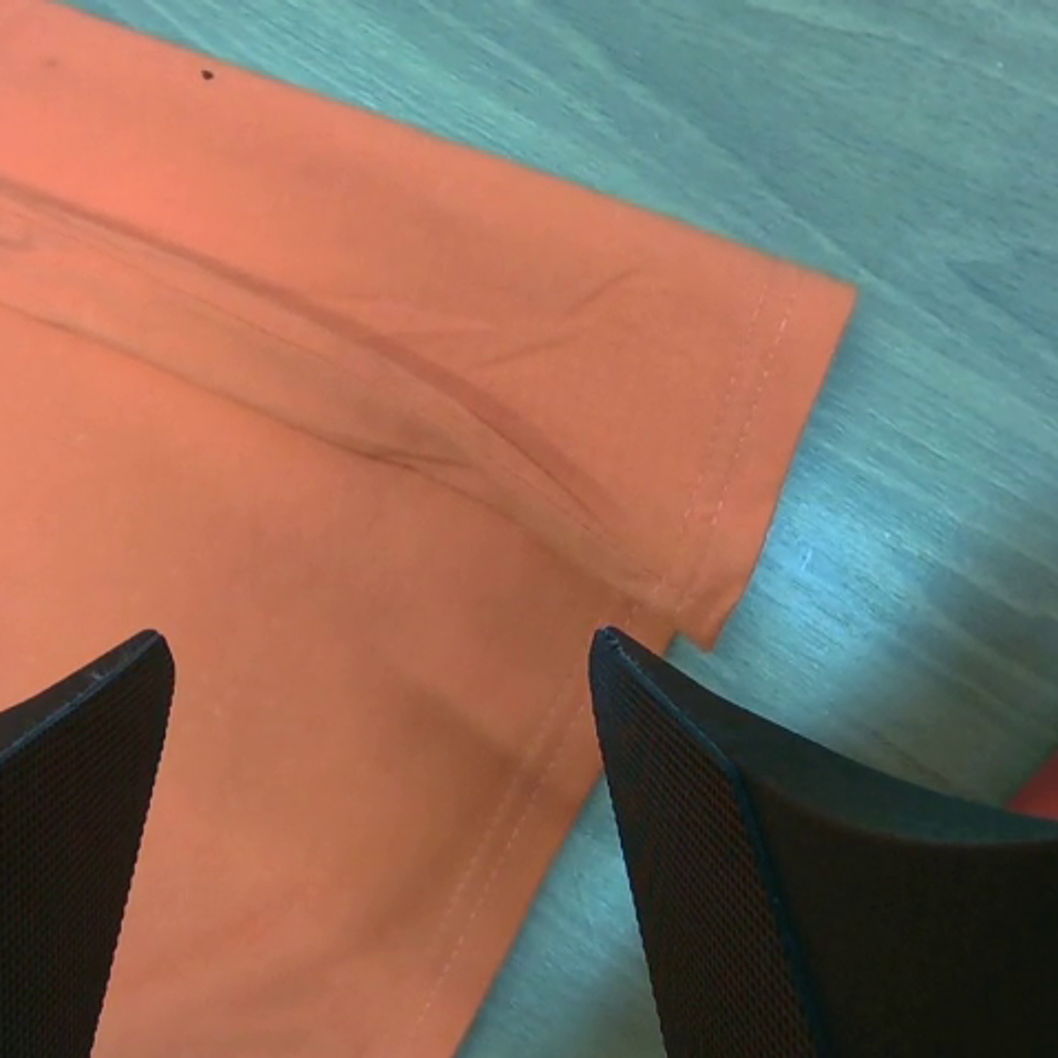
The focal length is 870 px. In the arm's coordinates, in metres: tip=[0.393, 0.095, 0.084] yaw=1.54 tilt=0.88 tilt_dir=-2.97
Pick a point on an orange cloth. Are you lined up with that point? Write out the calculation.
Orange cloth: pixel (98, 341)
Where the gripper would land if lowered vertically: (450, 610)
Gap right in the picture ≈ -0.095 m
Gap up in the picture ≈ 0.072 m
Picture right, in the arm's axes = (cos(yaw), sin(yaw)) = (cos(1.54), sin(1.54)) = (0.031, 1.000)
Picture up, in the arm's axes = (-sin(yaw), cos(yaw)) = (-1.000, 0.031)
Move = gap right × picture right + gap up × picture up = -0.095 × (0.031, 1.000) + 0.072 × (-1.000, 0.031) = (-0.075, -0.093) m
New position = tip + move = (0.393, 0.095) + (-0.075, -0.093) = (0.318, 0.002) m
Distance to move = √((-0.075)² + (-0.093)²) = 0.119 m
Lined up (within 0.02 m)? 0.119 ≥ 0.02, so no
